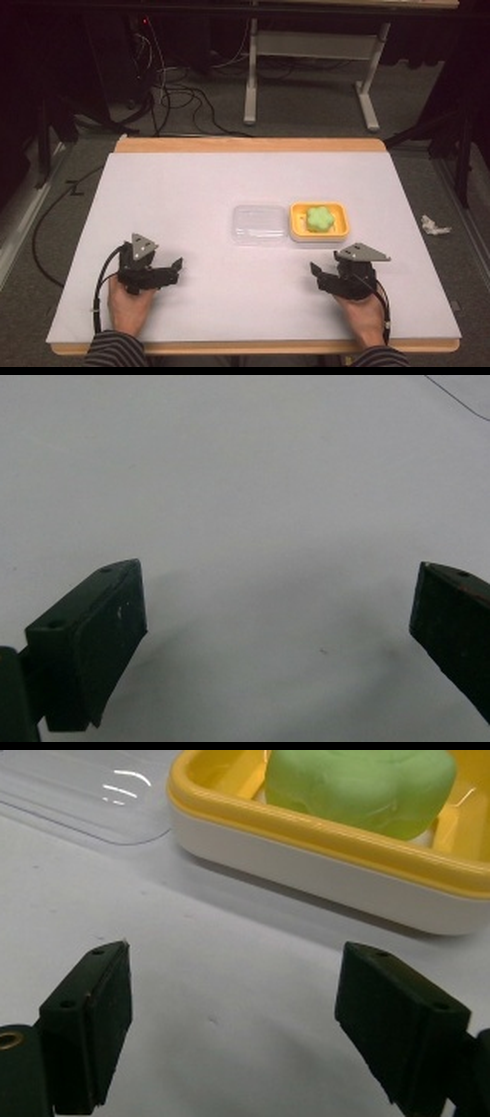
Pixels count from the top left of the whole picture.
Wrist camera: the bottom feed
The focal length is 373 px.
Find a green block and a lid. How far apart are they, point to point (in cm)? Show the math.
Green block: pixel (362, 783), depth ≈ 12.0 cm
Lid: pixel (72, 790), depth ≈ 19.7 cm
Gap across the image ≈ 12.6 cm
Depth gap = 19.7 - 12.0 = 7.7 cm
Distance = sqrt(gap across the image^2 + depth gap^2) = sqrt(12.6^2 + 7.7^2) = 14.8 cm
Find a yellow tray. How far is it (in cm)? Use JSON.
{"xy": [318, 860], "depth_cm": 12.6}
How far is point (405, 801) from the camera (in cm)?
12.5
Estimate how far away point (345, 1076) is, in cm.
11.3
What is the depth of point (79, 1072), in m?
0.07
